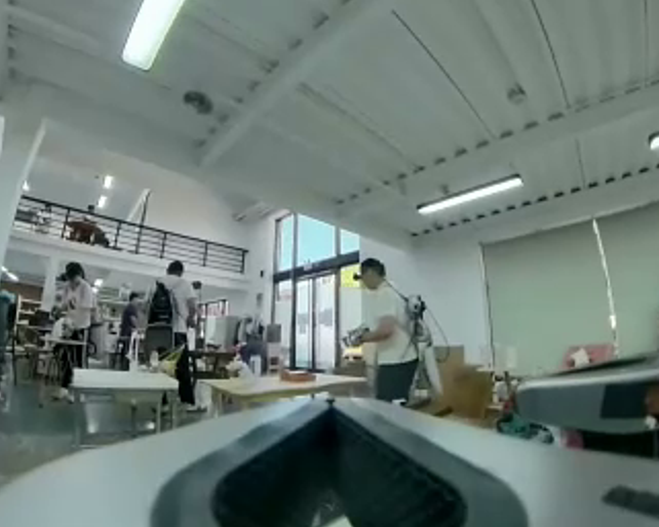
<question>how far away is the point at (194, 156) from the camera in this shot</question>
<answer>103.1 in.</answer>
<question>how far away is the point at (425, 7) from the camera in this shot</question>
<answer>53.8 in.</answer>
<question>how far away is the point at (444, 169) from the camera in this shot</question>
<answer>114.4 in.</answer>
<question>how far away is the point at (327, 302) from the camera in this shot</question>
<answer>192.6 in.</answer>
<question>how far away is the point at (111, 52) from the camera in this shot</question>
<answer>60.1 in.</answer>
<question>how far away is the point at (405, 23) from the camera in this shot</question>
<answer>58.6 in.</answer>
